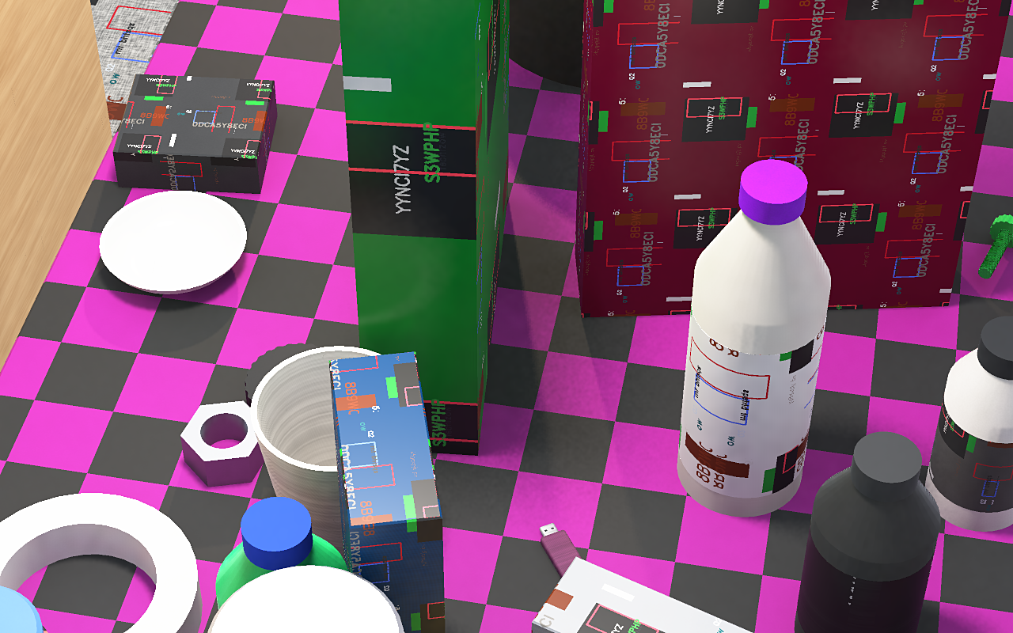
Q: distance from camera to the nut at (x=214, y=430) (mm)?
A: The photo places the nut at (x=214, y=430) at a depth of 1143 mm.
Q: Which one's further back, the point at (x=1002, y=508) or the box at (x=389, y=485)?
A: As for the point at (x=1002, y=508) and the box at (x=389, y=485), the farther away is the point at (x=1002, y=508).
Q: What's the z-distance of the bottle at (x=753, y=350) from the camera (mm)?
A: In camera coordinates, the bottle at (x=753, y=350) has a depth of 1029 mm.
